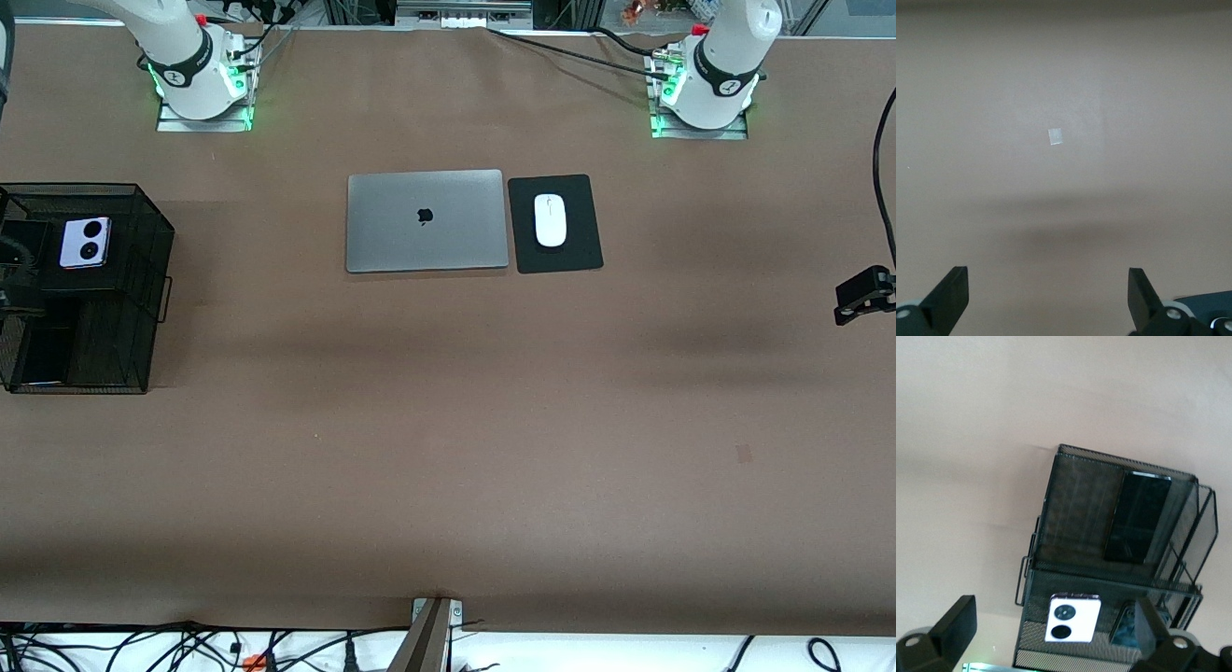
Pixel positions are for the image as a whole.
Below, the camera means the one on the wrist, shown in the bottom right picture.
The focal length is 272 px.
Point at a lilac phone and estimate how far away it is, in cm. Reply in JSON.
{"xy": [1073, 618], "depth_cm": 39.5}
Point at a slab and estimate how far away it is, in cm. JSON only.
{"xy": [1137, 516], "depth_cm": 46.6}
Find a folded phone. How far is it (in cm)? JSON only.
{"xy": [1125, 626], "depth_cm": 42.3}
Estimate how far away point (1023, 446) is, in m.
0.44
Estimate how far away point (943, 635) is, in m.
0.11
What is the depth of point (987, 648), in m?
0.62
